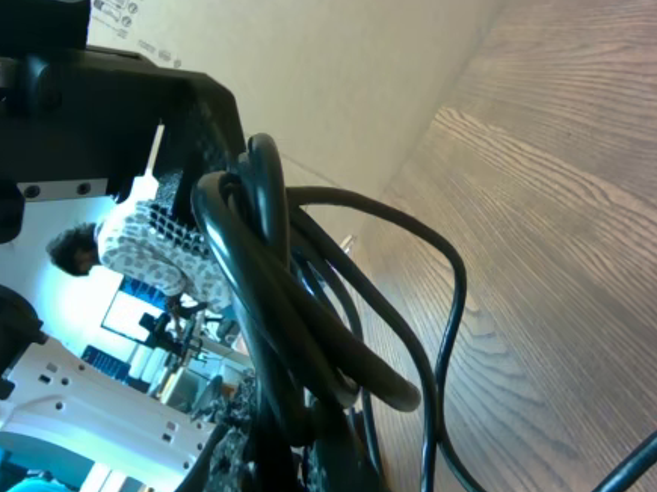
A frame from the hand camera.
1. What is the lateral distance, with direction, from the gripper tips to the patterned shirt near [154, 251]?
left: 0.06 metres
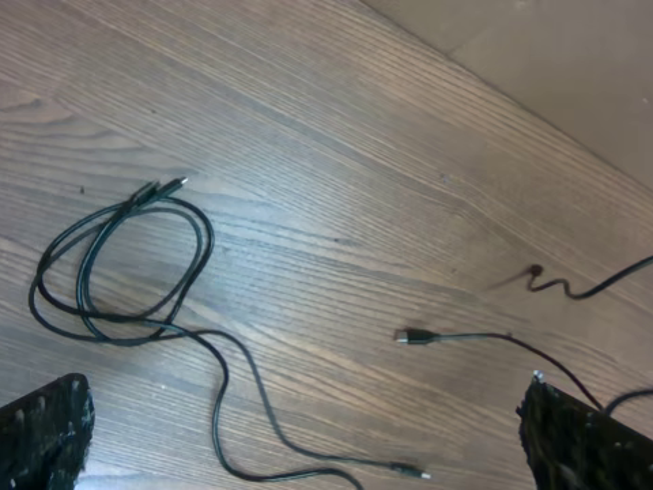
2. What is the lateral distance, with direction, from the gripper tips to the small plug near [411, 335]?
right: 0.11 metres
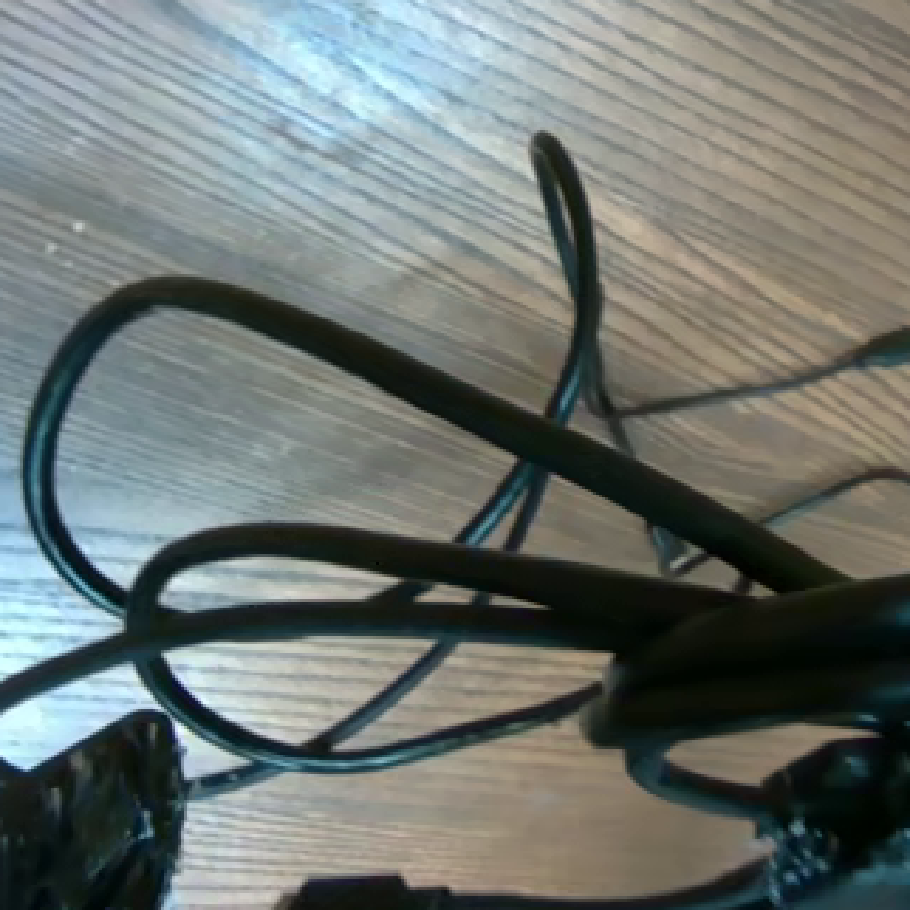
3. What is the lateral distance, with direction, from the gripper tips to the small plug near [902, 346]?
right: 0.15 metres
